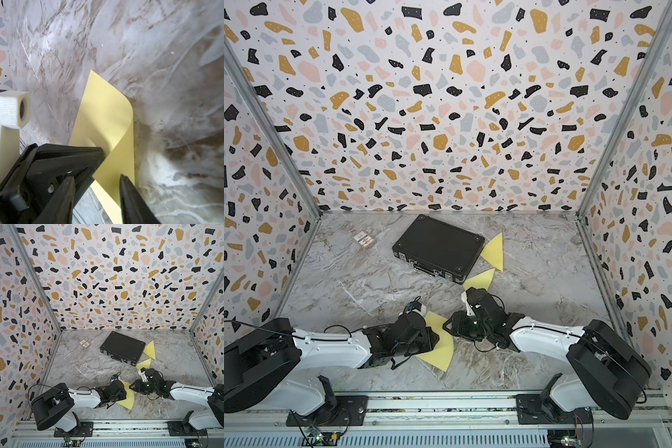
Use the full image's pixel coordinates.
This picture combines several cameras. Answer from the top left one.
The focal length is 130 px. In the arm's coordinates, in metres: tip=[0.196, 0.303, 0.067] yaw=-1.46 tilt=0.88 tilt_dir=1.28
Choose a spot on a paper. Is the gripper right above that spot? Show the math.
Paper: at (107, 116)
Spot straight below the gripper: (112, 173)
Offset right in the image ≈ -0.039 m
Offset up in the image ≈ 0.036 m
Image right, in the arm's axes = (cos(yaw), sin(yaw)) = (cos(-1.46), sin(-1.46)) = (0.111, -0.994)
Image up, in the arm's axes = (-sin(yaw), cos(yaw)) = (0.994, 0.111)
Move = offset right × image right + offset up × image up = -0.039 × (0.111, -0.994) + 0.036 × (0.994, 0.111) = (0.031, 0.043) m
Goal = tip + move = (0.196, 0.303) + (0.031, 0.043) = (0.227, 0.346) m
Length of the move = √(0.031² + 0.043²) = 0.053 m
Lined up (within 0.02 m)? 0.053 ≥ 0.02, so no
